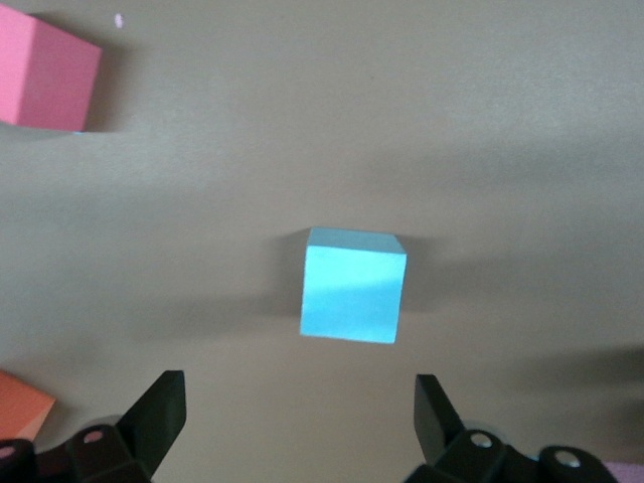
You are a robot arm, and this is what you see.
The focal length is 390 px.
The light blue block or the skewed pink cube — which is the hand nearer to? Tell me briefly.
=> The light blue block is the nearer one.
